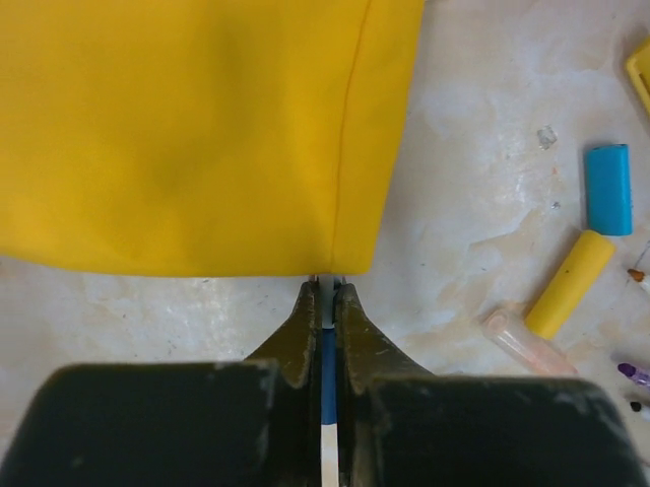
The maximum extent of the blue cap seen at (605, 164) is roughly three centimetres.
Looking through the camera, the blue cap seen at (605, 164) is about thirteen centimetres away.
